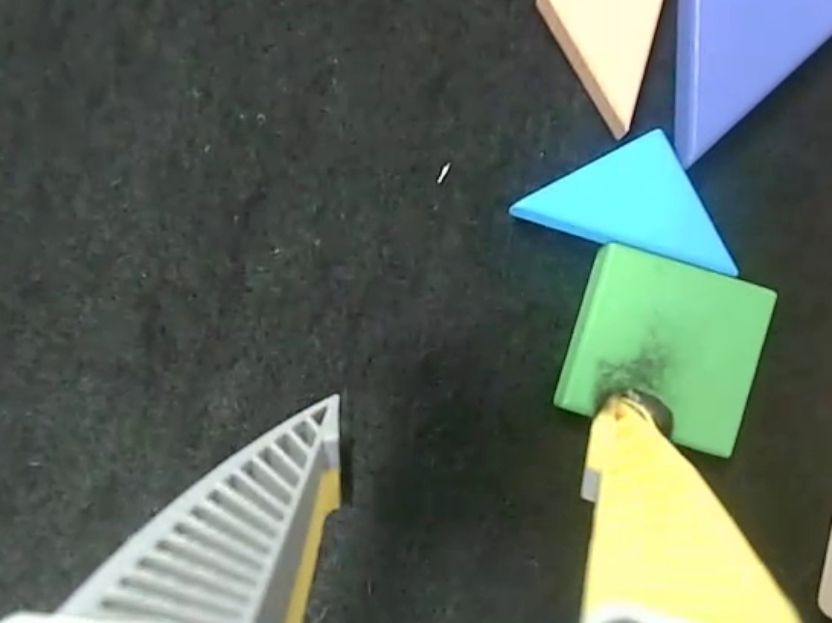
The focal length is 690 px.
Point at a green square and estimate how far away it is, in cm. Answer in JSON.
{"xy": [671, 343], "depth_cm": 13.4}
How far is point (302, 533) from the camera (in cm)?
10.1
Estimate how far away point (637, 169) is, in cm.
13.5
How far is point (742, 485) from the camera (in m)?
0.143
